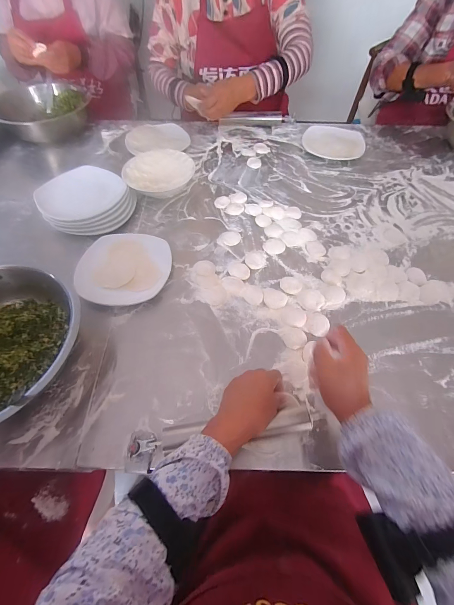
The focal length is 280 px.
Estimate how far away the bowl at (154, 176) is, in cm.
69.6
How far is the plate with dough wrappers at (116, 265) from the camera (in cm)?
55.1
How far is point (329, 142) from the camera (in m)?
0.815
